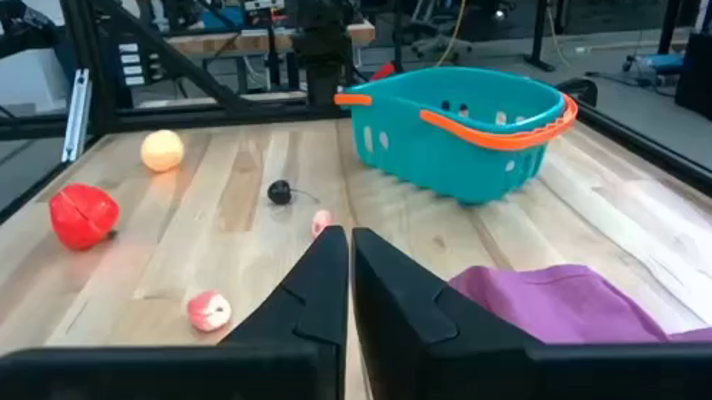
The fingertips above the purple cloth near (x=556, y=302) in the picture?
yes
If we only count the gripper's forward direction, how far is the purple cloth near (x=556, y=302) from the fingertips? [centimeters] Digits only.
16.8
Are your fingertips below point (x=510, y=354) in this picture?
no
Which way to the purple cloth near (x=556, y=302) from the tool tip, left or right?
right
